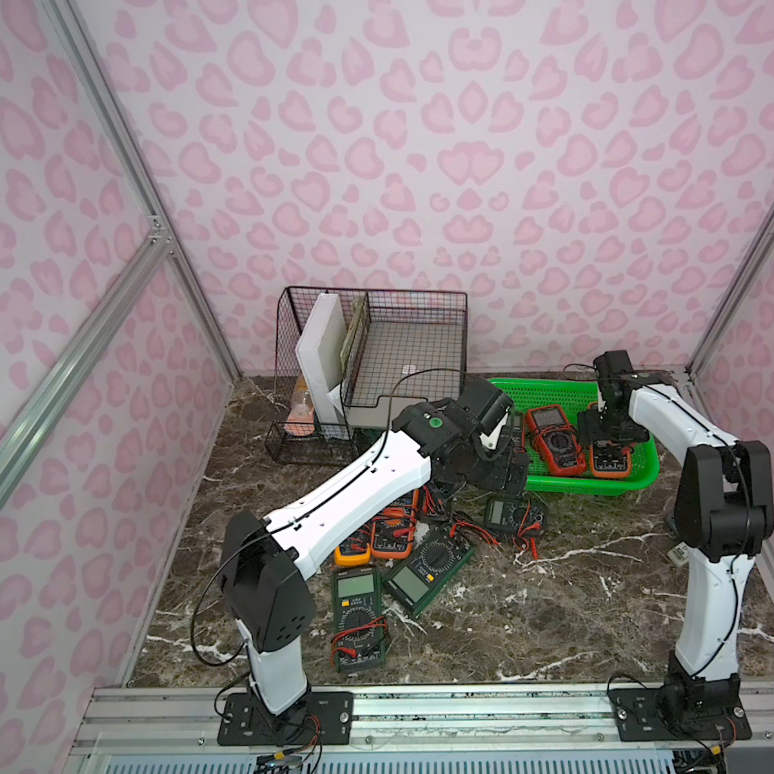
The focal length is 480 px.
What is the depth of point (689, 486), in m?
0.583
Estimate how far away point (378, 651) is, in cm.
78.4
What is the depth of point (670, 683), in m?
0.675
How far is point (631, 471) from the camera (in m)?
0.962
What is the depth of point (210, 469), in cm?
106.4
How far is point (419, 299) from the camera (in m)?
1.065
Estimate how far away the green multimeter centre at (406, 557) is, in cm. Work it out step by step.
True size ≈ 9.8 cm
Edges: (390, 579), (421, 535)
Size in the image = √((421 - 390)² + (579 - 535)²) = 54 px
Depth = focal length × true size / size in the image = 480 × 9.8 / 54 = 87.1 cm
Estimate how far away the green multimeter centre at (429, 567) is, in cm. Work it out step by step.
True size ≈ 15.0 cm
Edges: (403, 600), (455, 534)
Size in the image = √((455 - 403)² + (600 - 534)²) = 84 px
Depth = focal length × true size / size in the image = 480 × 15.0 / 84 = 85.7 cm
